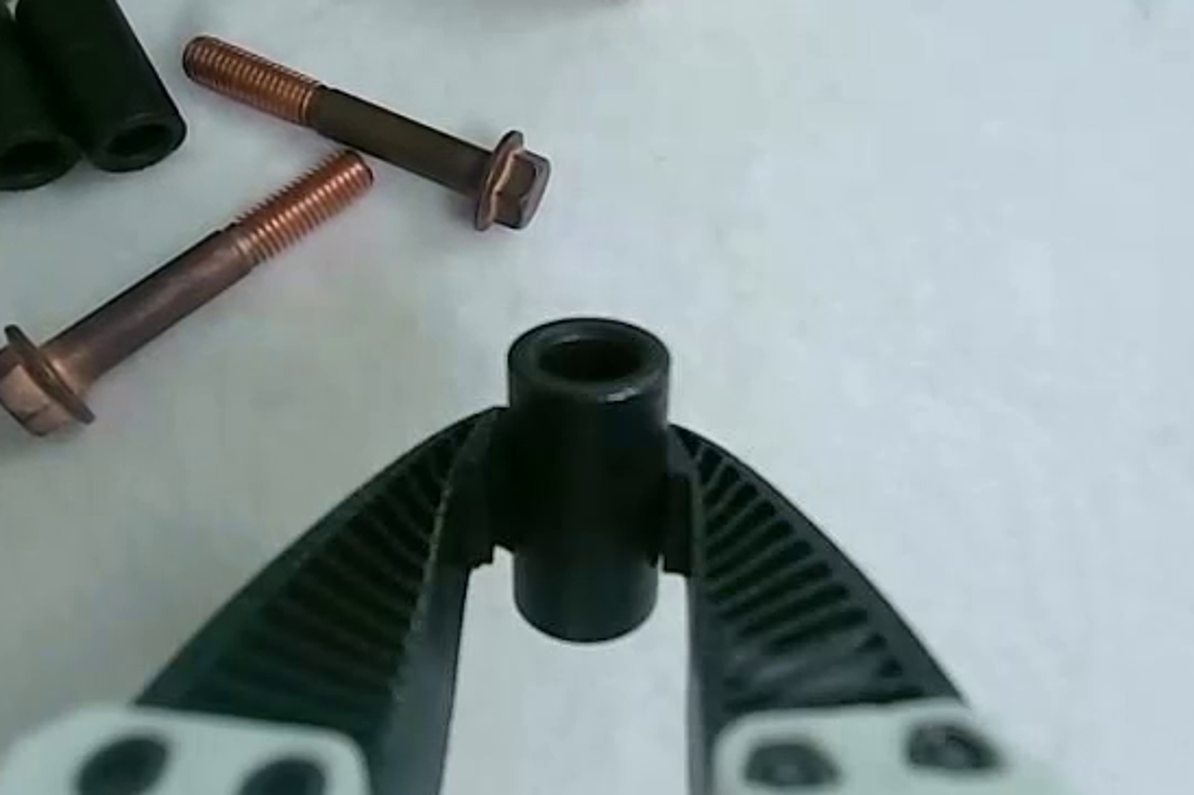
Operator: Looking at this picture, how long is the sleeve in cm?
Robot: approximately 4.4 cm
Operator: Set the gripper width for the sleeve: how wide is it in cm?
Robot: approximately 2.2 cm
